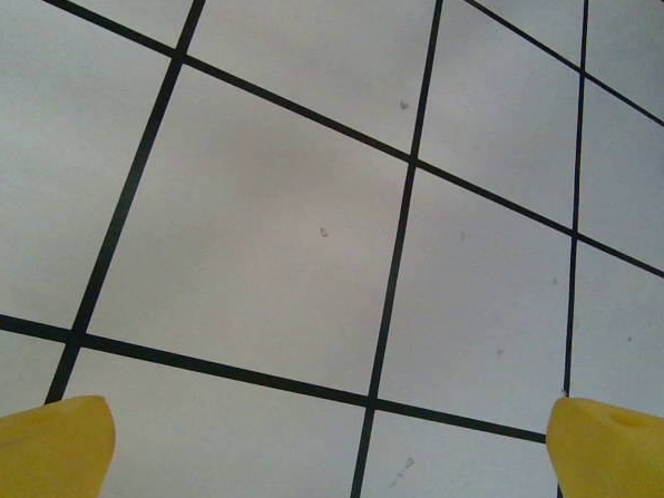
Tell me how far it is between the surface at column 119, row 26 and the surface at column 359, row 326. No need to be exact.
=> 133 millimetres
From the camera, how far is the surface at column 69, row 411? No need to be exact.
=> 80 millimetres
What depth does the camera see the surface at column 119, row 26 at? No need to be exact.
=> 148 millimetres
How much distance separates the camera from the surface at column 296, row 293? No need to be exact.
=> 156 millimetres
